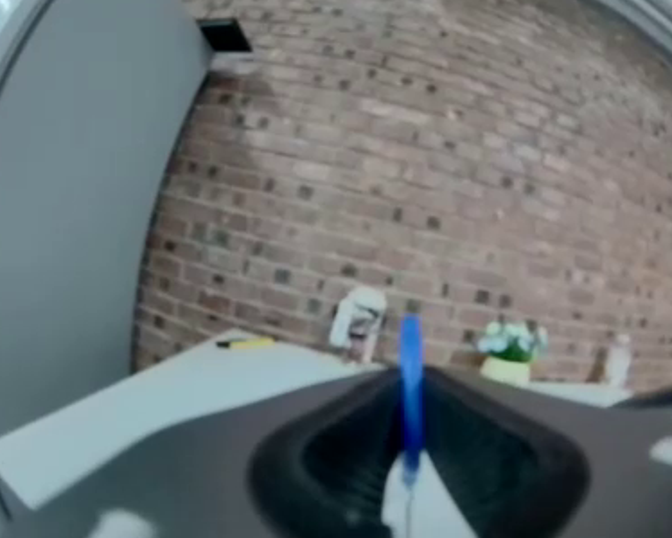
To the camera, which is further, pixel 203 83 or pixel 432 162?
pixel 203 83

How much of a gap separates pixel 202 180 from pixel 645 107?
1.73 m

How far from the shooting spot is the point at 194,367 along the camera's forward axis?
0.48m

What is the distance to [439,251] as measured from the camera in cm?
67.7

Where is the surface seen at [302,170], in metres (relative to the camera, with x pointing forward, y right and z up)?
(0.715, -0.097, 0.264)

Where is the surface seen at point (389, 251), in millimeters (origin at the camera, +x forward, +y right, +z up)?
(694, 136, 46)

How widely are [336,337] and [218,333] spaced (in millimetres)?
357

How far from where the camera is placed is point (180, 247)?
76.6cm

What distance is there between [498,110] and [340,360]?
853mm

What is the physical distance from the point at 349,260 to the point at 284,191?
0.25 meters

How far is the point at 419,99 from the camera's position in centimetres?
66.6

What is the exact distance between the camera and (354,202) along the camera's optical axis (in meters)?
0.70

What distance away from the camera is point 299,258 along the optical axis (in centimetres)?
72.3

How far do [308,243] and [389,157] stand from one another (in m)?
0.32

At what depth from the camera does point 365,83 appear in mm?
685

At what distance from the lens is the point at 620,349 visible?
536mm

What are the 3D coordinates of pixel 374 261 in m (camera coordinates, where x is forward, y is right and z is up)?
(0.699, 0.099, 0.018)

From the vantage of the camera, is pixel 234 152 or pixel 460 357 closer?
pixel 460 357

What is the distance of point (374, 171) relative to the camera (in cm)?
69.0

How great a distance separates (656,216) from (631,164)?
240mm
